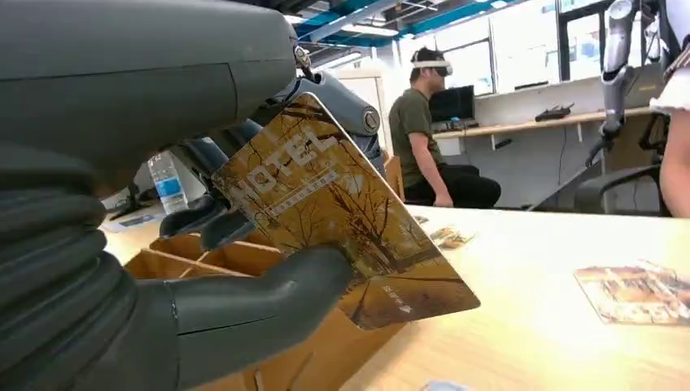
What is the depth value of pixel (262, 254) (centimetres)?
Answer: 23.3 cm.
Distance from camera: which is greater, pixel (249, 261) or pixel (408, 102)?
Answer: Pixel (408, 102).
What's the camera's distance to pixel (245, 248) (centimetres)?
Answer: 24.2 cm.
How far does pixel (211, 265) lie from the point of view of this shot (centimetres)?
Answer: 25.4 cm.
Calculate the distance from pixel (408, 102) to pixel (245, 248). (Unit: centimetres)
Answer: 152.5 cm.
